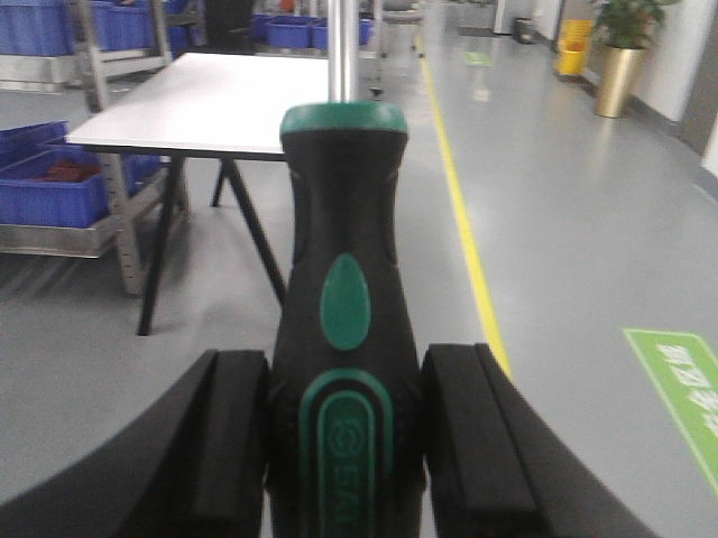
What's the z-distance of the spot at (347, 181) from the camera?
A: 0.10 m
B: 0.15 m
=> A
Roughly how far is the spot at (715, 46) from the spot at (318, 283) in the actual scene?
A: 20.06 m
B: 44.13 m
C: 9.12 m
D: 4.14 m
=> D
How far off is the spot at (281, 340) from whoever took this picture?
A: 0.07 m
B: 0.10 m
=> B
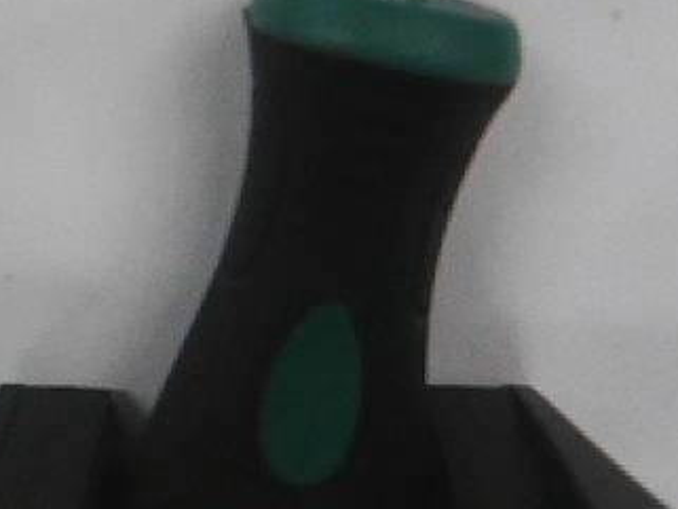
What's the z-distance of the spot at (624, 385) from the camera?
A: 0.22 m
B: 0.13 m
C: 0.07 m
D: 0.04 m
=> B
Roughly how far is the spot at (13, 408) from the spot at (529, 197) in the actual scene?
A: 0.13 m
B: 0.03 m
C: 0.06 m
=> C
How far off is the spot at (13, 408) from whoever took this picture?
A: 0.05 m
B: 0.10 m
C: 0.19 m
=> B
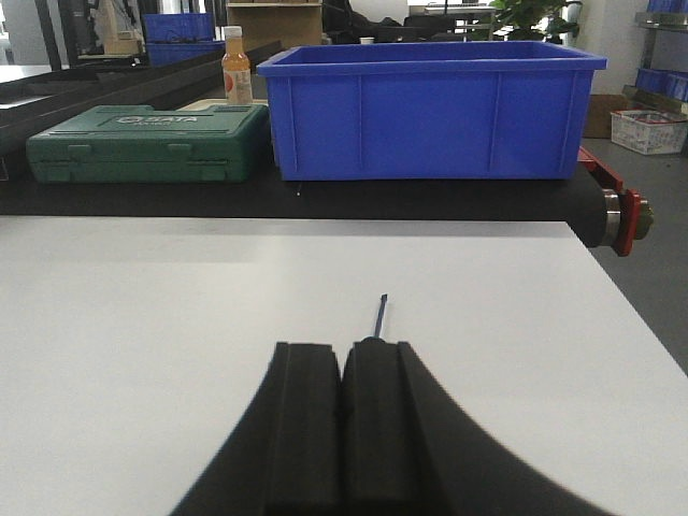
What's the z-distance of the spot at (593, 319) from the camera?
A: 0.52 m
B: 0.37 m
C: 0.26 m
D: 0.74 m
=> A
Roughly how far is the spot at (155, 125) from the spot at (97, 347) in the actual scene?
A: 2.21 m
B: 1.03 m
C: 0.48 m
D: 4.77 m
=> C
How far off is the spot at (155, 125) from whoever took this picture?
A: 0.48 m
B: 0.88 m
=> B
